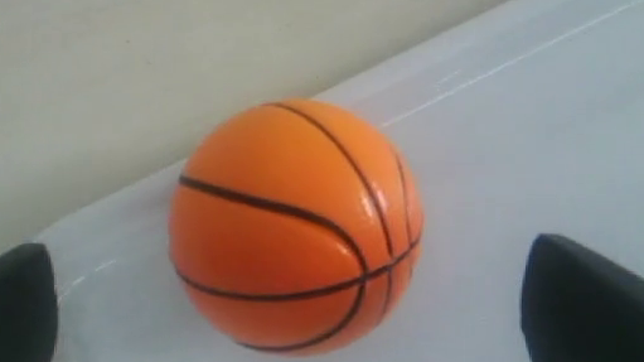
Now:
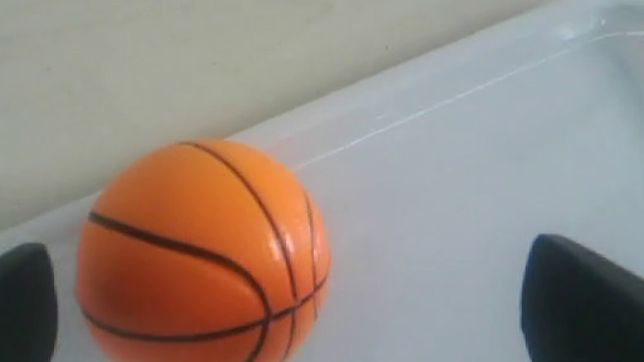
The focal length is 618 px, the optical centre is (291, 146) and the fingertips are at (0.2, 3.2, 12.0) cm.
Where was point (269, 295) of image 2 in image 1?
[364, 253]
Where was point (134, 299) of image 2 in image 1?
[227, 259]
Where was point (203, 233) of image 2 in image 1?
[293, 193]
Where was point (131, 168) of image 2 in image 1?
[218, 131]
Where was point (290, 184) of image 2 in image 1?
[379, 141]
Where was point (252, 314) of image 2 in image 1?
[348, 272]
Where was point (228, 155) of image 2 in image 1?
[315, 114]
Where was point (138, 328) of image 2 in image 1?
[231, 288]
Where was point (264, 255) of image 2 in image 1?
[356, 212]
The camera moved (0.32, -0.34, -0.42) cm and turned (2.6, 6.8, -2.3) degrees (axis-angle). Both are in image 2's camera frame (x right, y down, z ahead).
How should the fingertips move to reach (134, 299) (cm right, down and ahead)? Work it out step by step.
Same point in image 1: (227, 259)
Lens distortion: small
Without the rotation = (227, 259) rotated by (-2.6, -6.8, 2.3) degrees = (145, 287)
Parallax in y = 287 - 299 = -12 px
Pixels from centre = 287 - 146 = 141 px
Depth = (focal length · move down - pixels from centre · move ahead) / parallax = (618 · (-0.34) - 141 · (-0.42)) / (-12) = (-210.12 - (-59.22)) / (-12) = -150.9 / (-12) = 12.6 cm
Right of the camera = (x - centre x) · depth / focal length = (134 - 291) · 12.6 / 618 = -3.2 cm
Down from the camera = (y - centre y) · depth / focal length = (299 - 146) · 12.6 / 618 = 3.1 cm
From the fingertips = (right, down, depth) - fingertips = (-3.2, 3.1, 12.6) - (0.2, 3.2, 12.0) = (-3.4, -0.1, 0.6) cm
Between the fingers? maybe
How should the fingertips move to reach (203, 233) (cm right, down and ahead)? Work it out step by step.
Same point in image 1: (293, 193)
Lens distortion: small
Without the rotation = (293, 193) rotated by (-2.6, -6.8, 2.3) degrees = (217, 220)
Parallax in x = 217 - 203 = 14 px
Pixels from centre = 217 - 291 = -74 px
Depth = (focal length · move right - pixels from centre · move ahead) / parallax = (618 · 0.32 - (-74) · (-0.42)) / 14 = (197.76 - 31.08) / 14 = 166.68 / 14 = 11.9 cm
Right of the camera = (x - centre x) · depth / focal length = (203 - 291) · 11.9 / 618 = -1.7 cm
Down from the camera = (y - centre y) · depth / focal length = (233 - 146) · 11.9 / 618 = 1.7 cm
From the fingertips = (right, down, depth) - fingertips = (-1.7, 1.7, 11.9) - (0.2, 3.2, 12.0) = (-1.9, -1.5, -0.1) cm
Between the fingers? maybe
